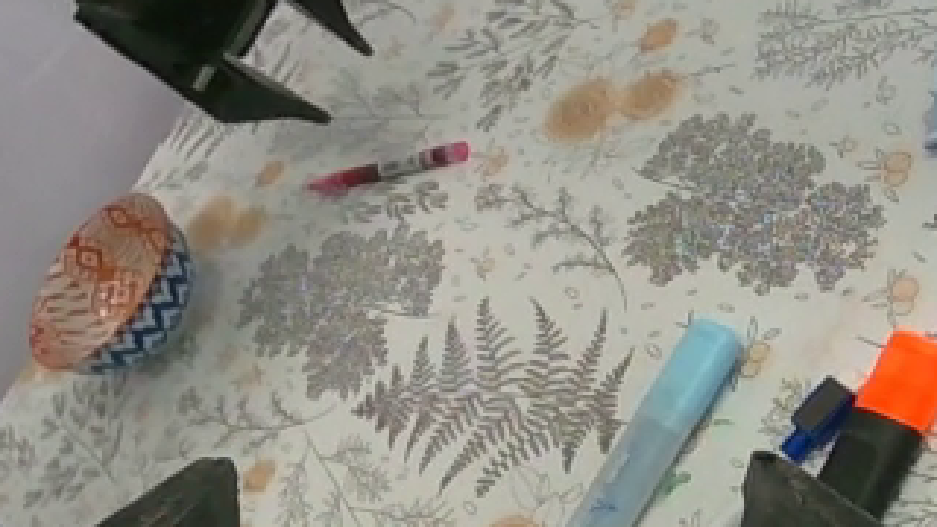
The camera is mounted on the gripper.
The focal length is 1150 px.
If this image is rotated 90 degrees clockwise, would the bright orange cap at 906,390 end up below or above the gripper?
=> below
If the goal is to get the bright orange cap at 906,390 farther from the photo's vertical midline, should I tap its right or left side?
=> left
